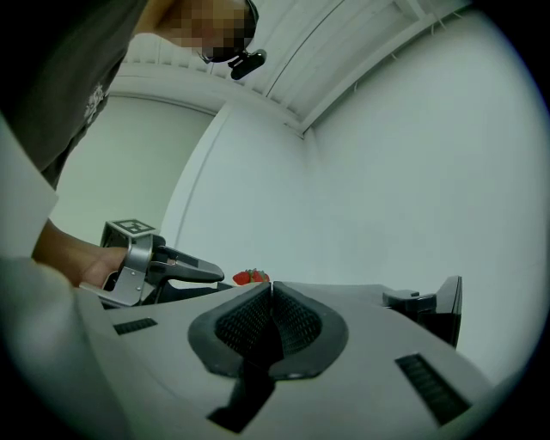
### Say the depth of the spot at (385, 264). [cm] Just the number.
57.2

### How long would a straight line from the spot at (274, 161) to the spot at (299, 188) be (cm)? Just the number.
32.6

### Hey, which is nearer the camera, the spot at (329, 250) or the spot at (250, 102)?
spot at (329, 250)

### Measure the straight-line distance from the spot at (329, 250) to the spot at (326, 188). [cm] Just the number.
51.5

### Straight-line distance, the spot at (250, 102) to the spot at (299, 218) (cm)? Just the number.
139.6

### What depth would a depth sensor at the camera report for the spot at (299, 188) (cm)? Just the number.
112.2

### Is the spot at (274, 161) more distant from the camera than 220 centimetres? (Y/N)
N

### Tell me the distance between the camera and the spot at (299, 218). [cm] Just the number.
100.9

